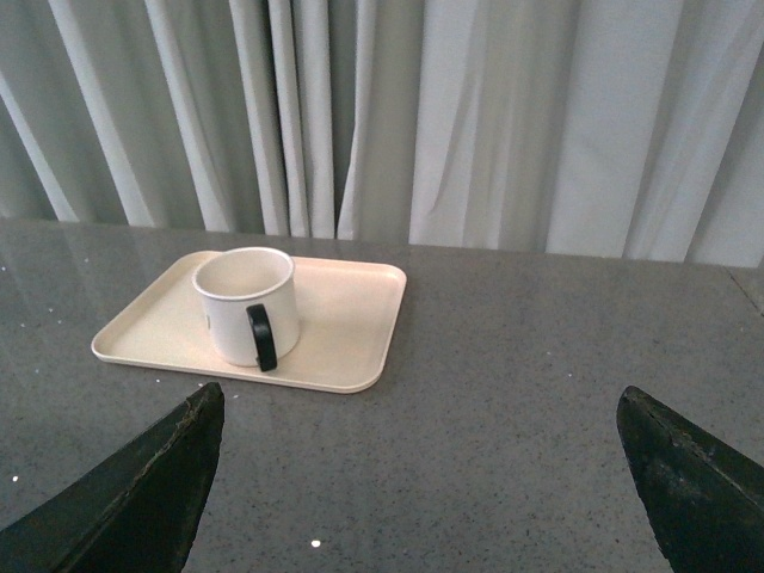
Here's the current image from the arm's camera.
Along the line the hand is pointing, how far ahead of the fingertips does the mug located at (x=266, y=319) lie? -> 26.8 centimetres
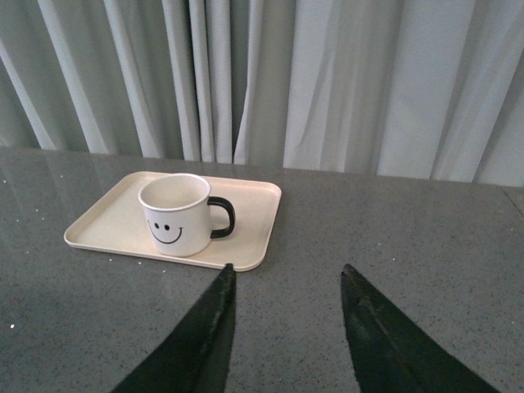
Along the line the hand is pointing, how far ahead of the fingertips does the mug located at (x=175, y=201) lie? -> 34.0 centimetres
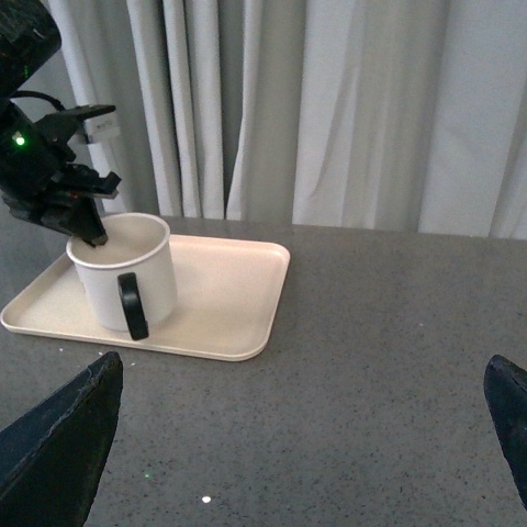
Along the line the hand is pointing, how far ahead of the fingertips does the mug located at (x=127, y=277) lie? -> 26.7 centimetres
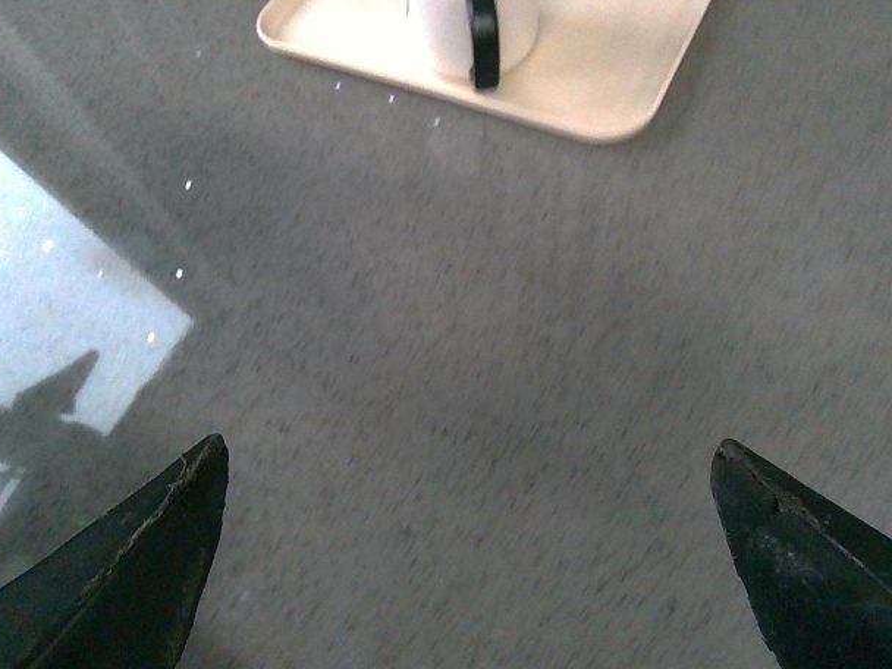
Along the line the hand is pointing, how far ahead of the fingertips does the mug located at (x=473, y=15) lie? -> 29.2 centimetres
